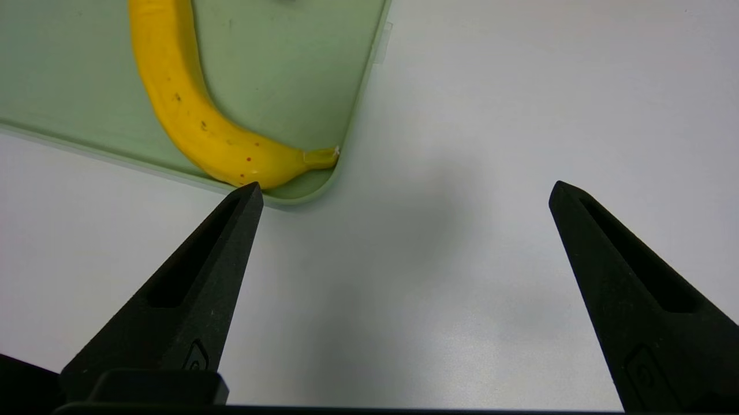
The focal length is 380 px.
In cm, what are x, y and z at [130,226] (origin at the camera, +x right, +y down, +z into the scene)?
(-16.2, 1.1, 24.8)

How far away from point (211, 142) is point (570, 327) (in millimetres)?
235

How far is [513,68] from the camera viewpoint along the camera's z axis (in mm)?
244

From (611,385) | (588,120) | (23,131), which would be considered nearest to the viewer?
(611,385)

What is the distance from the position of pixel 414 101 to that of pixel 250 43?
12.1 centimetres

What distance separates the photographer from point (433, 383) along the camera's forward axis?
221mm

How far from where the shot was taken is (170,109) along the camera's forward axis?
215mm

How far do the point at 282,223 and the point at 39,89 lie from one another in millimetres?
205

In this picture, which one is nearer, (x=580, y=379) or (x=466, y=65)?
(x=580, y=379)

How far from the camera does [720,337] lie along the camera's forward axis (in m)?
0.066

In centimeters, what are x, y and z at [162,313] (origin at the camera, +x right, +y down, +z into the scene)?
(-3.9, 1.9, 6.9)

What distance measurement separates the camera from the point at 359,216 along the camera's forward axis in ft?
0.780

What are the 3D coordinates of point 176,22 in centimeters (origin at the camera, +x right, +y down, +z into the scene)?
(-12.1, -11.6, 22.9)

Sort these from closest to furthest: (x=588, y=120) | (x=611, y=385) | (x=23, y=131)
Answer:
(x=611, y=385)
(x=588, y=120)
(x=23, y=131)

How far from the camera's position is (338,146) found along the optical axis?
0.242 metres

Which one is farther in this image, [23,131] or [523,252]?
[23,131]

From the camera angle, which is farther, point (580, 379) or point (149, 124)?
point (149, 124)

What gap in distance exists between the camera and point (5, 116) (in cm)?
26.3

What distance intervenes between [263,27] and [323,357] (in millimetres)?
224

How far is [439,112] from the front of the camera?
243mm

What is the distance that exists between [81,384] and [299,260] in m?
0.180

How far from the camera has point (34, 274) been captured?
0.248 m

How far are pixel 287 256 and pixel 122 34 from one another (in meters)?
0.202
